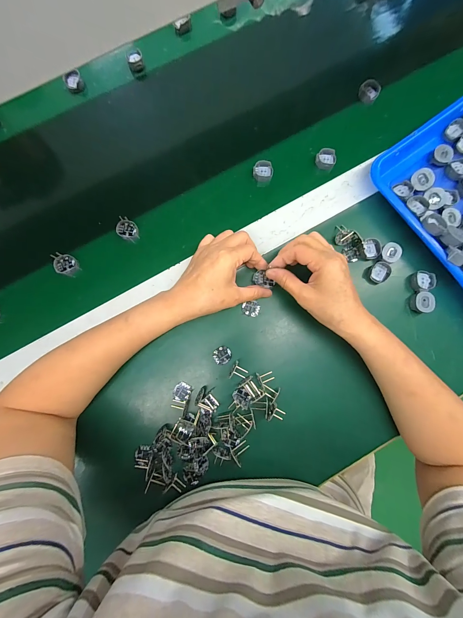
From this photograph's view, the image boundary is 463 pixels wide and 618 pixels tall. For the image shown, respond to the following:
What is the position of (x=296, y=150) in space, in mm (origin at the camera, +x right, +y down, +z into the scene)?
(99, -241, 387)

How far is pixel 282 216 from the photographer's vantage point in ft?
1.20

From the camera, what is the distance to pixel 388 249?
0.35 meters

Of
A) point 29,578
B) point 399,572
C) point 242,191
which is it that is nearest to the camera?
point 29,578

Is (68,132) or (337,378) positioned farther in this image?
(68,132)

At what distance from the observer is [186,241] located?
0.39 m

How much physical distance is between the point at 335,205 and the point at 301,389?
0.26m

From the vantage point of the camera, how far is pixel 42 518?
20.1 centimetres

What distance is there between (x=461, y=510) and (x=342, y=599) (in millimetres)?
144

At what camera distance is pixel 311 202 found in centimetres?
36.7

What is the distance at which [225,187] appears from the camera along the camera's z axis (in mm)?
385

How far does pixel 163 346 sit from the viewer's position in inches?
13.38

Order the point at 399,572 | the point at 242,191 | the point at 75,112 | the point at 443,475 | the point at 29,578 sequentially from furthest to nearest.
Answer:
the point at 75,112 → the point at 242,191 → the point at 443,475 → the point at 399,572 → the point at 29,578

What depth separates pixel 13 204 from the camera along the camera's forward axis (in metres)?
0.83

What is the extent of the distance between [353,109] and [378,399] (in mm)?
443

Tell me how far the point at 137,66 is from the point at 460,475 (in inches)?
27.72

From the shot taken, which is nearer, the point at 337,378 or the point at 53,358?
the point at 53,358

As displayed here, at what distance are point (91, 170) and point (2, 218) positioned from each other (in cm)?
35.4

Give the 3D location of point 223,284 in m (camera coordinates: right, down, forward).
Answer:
(-0.009, -0.029, 0.296)

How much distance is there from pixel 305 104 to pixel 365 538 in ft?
3.35

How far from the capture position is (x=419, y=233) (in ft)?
1.10

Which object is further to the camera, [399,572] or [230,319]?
[230,319]

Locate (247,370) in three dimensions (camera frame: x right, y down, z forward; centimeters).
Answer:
(2.1, 8.2, 33.8)
